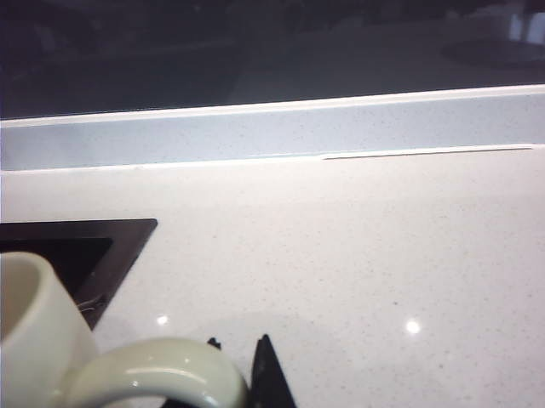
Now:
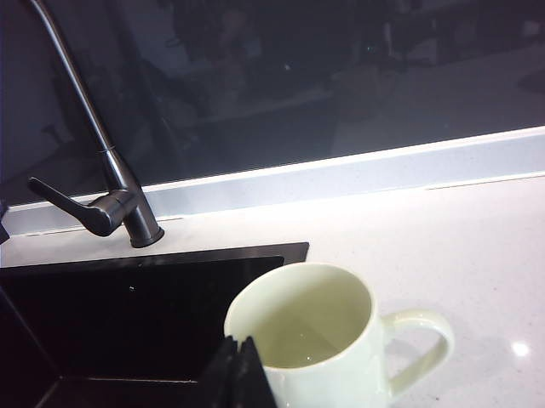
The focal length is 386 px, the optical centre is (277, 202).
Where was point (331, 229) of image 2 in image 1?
[195, 203]
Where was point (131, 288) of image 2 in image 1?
out of view
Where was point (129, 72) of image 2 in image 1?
out of view
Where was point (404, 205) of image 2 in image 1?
[296, 176]
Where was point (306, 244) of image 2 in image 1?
[153, 222]
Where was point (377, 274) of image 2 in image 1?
[239, 270]
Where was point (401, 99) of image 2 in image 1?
[302, 33]
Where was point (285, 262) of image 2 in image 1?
[113, 247]
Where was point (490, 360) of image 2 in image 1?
out of view
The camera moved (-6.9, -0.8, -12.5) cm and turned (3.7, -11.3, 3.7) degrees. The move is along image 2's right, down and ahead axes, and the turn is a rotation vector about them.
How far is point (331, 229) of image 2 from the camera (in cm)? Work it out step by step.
In image 1: (195, 203)
Lens distortion: small
Corrected for the turn = (195, 203) rotated by (-3.7, 11.3, -3.7) degrees = (273, 230)
Parallax in x = 273 - 331 = -58 px
Pixels from centre = 273 - 277 = -4 px
Depth = (focal length * move right - pixels from centre * move ahead) / parallax = (386 * (-6.9) - (-4) * (-12.5)) / (-58) = (-2663.4 - 50) / (-58) = -2713.4 / (-58) = 46.8 cm
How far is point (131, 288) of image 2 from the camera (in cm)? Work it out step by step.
In image 1: out of view, so can't triangulate
Depth by eye: about 49.6 cm
